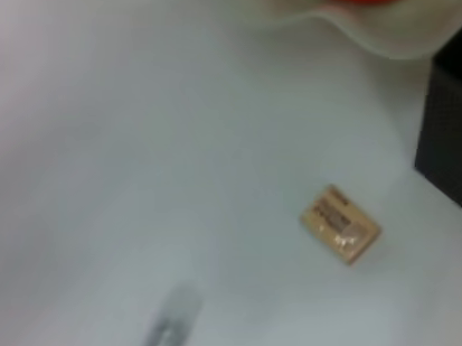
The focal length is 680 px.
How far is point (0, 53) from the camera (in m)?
0.37
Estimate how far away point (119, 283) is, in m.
0.33
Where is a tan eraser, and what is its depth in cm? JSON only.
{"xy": [338, 223], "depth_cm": 31.0}
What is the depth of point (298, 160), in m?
0.33
